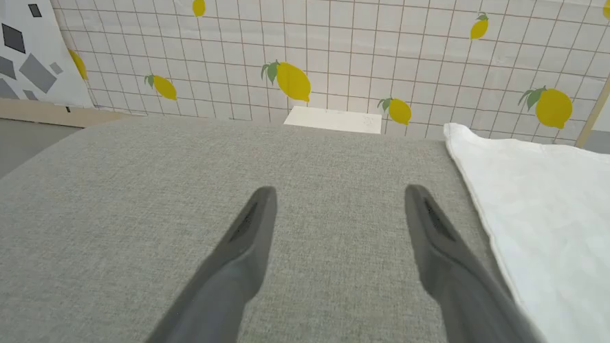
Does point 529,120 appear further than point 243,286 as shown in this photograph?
Yes

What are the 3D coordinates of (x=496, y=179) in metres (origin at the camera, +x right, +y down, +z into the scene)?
(0.143, 0.006, 0.243)

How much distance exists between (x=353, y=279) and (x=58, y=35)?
3.392 feet

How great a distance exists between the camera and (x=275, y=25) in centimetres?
74.9

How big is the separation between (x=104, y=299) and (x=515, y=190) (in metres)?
0.263

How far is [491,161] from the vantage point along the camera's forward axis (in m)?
0.268

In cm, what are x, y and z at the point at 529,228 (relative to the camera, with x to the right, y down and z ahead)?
(13.8, 3.5, 19.8)

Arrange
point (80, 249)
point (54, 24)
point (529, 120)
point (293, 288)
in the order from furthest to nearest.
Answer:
point (54, 24) → point (529, 120) → point (80, 249) → point (293, 288)

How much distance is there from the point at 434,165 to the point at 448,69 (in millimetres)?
548

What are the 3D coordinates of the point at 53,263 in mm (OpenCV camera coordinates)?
(-140, 51, 193)

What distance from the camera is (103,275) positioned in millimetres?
184

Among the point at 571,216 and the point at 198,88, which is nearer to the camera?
the point at 571,216

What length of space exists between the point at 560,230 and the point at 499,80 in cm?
62.4

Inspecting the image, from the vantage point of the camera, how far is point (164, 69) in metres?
0.876

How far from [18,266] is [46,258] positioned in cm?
1.5

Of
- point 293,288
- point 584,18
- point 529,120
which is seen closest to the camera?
point 293,288

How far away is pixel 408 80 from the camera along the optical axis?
0.756 metres

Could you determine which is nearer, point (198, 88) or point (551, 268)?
point (551, 268)

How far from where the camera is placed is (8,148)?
98.7 centimetres

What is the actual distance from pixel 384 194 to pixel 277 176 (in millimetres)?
80

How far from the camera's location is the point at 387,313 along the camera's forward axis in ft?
0.513

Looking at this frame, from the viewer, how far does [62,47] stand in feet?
2.931

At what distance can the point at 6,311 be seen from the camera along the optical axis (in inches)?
6.61
